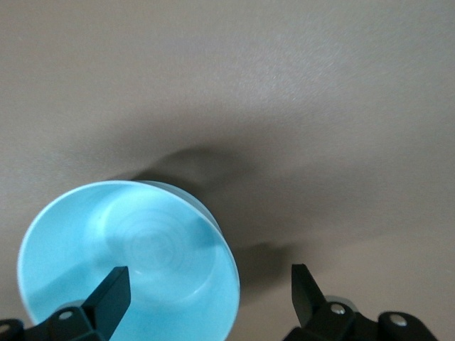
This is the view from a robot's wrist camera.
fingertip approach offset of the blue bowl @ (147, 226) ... 23 millimetres
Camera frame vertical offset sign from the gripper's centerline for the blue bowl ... Up
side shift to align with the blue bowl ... Left by 44 millimetres
